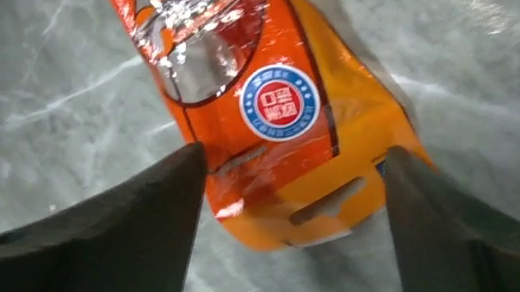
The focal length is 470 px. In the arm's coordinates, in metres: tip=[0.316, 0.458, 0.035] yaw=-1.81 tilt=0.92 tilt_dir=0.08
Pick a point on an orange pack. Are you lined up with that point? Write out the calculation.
Orange pack: pixel (295, 124)
Going straight down, the gripper lands at: (291, 155)
Offset right in the picture ≈ 0.004 m
Offset up in the picture ≈ 0.010 m
Picture right, in the arm's axes = (cos(yaw), sin(yaw)) = (cos(-1.81), sin(-1.81)) = (-0.237, -0.972)
Picture up, in the arm's axes = (-sin(yaw), cos(yaw)) = (0.972, -0.237)
Move = offset right × picture right + offset up × picture up = 0.004 × (-0.237, -0.972) + 0.010 × (0.972, -0.237) = (0.009, -0.006) m
Target = tip + move = (0.316, 0.458) + (0.009, -0.006) = (0.325, 0.452) m
Length of the move = √(0.009² + (-0.006)²) = 0.011 m
Lined up (within 0.02 m)? 0.011 < 0.02, so yes
